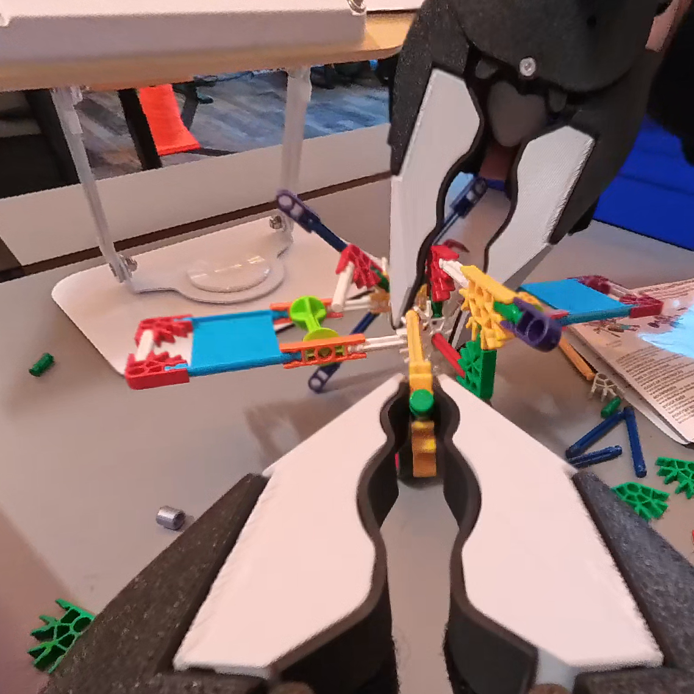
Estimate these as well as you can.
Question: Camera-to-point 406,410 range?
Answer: Roughly 125mm from the viewpoint.

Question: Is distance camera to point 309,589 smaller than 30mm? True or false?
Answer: false

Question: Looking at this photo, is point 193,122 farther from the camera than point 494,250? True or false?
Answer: true

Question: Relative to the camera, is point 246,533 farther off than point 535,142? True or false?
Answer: false

